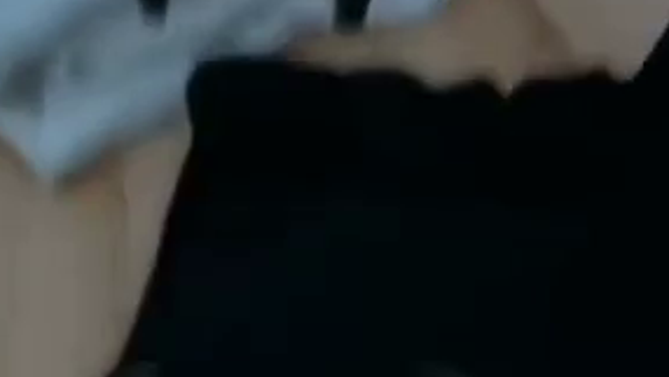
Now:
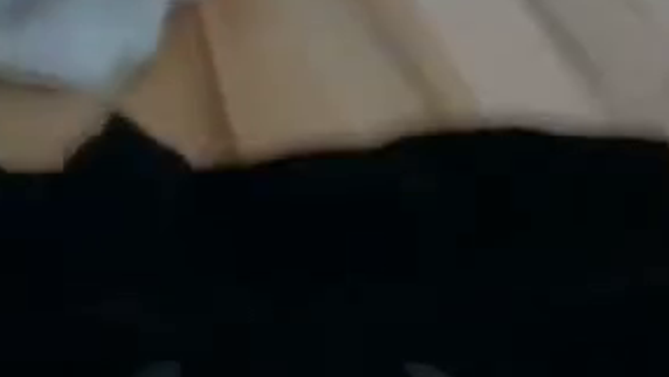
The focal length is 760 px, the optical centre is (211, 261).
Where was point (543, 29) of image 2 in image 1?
out of view
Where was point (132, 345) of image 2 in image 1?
[534, 239]
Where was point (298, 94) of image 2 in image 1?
out of view
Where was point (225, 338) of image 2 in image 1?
[619, 223]
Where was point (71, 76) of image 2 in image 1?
[394, 12]
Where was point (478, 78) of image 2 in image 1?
out of view
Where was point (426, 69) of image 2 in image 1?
out of view
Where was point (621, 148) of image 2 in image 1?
out of view
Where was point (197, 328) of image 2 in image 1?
[590, 218]
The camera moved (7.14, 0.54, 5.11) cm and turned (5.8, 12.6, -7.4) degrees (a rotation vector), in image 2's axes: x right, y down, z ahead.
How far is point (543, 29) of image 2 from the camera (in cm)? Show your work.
In image 1: out of view, so can't triangulate
Depth ~ 31.1 cm
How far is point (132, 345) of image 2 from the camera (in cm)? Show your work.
In image 1: (534, 239)
Lens distortion: small
Corrected for the turn = (534, 239) rotated by (-5.8, -12.6, 7.4) degrees = (347, 344)
Shift in x = 347 - 132 = 215 px
Pixels from centre = 347 - 211 = 136 px
Depth = (focal length * move right - pixels from centre * move ahead) / shift = (760 * 7.14 - 136 * 5.11) / 215 = (5426.4 - 694.96) / 215 = 4731.44 / 215 = 22.0 cm
